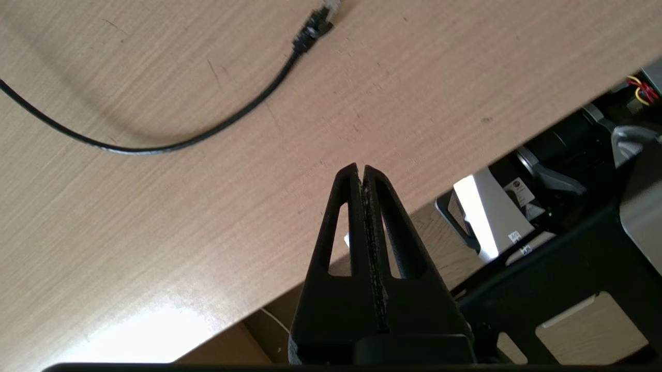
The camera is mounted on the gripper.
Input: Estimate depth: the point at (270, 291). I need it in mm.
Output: 295 mm
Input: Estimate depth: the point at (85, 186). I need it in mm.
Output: 310 mm
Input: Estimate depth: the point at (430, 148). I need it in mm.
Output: 245 mm
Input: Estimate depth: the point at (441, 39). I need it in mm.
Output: 226 mm
